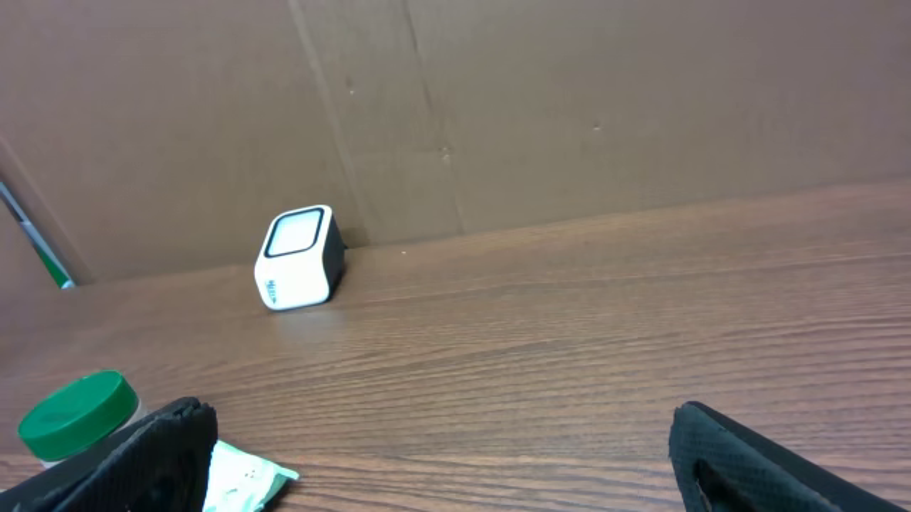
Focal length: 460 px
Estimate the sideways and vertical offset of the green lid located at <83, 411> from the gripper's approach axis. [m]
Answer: Go 0.258 m to the left and 0.162 m down.
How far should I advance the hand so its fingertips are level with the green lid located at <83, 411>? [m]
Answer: Estimated 0.171 m.
